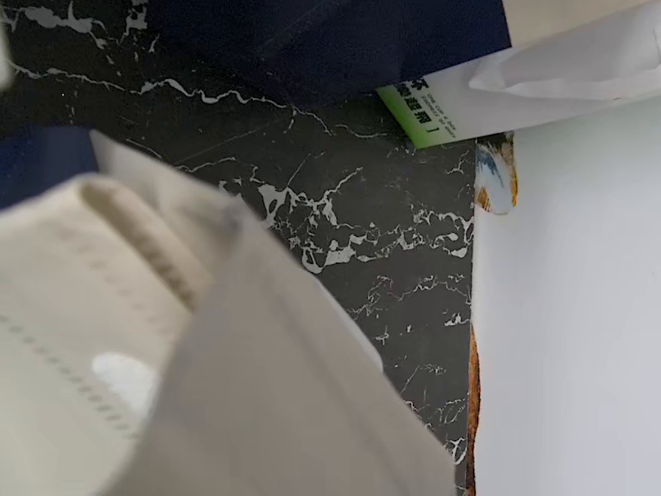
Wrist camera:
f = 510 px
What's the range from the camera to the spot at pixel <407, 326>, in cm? It's about 43.8 cm away.
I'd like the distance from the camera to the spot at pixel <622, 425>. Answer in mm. Depth: 409 mm.
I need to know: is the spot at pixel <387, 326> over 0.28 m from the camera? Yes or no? yes
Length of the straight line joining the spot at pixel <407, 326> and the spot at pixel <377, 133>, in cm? My estimate is 15.4 cm.
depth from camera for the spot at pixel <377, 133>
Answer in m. 0.411 m, roughly.
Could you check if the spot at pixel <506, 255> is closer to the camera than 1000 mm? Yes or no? yes
